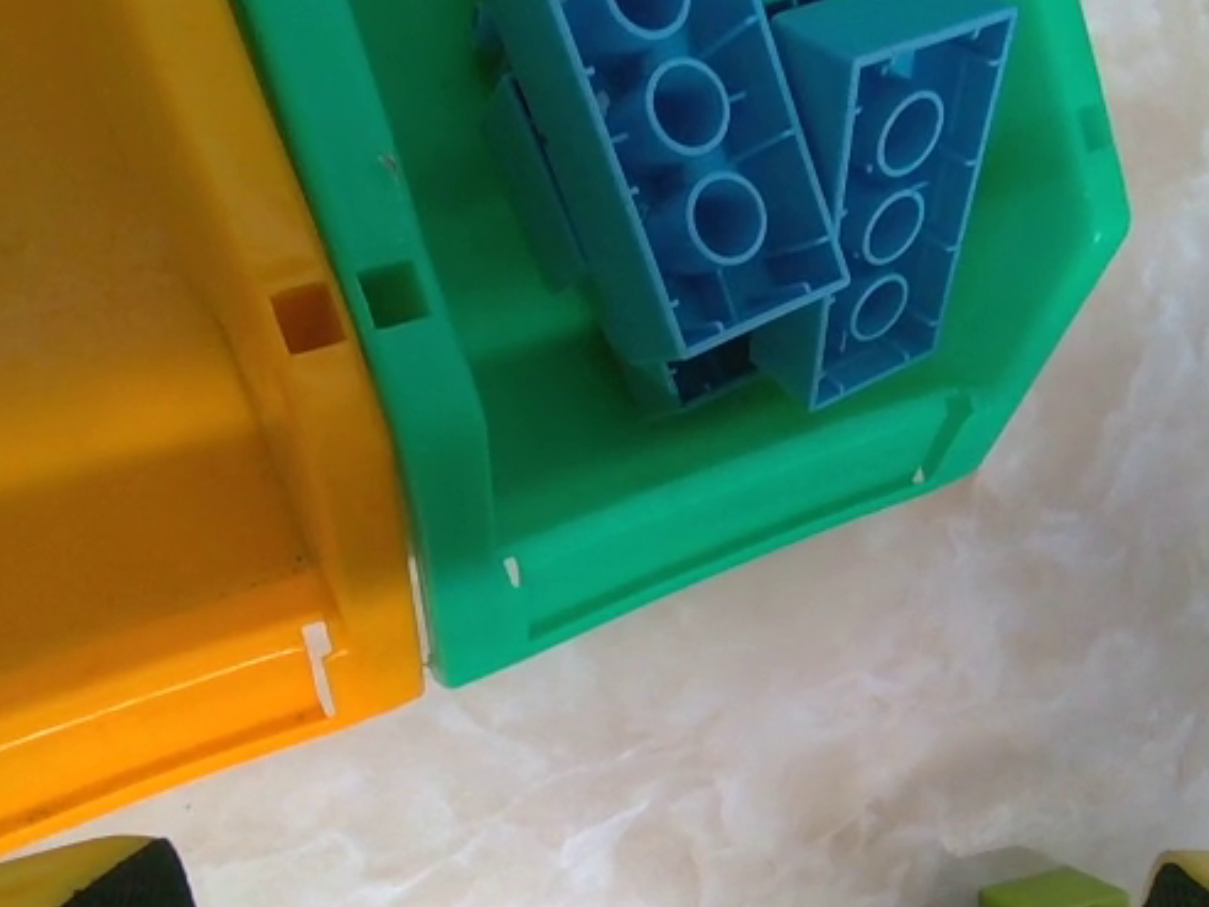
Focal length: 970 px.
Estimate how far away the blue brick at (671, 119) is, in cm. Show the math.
Real span ≈ 3.5 cm
Edges: (550, 163), (782, 81)
Span in pixels = √((782 - 550)² + (163 - 81)²) = 246 px
Depth = focal length × real span / span in pixels = 970 × 3.5 / 246 = 13.8 cm
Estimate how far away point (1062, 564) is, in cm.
25.5
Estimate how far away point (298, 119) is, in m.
0.11
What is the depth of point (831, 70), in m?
0.13
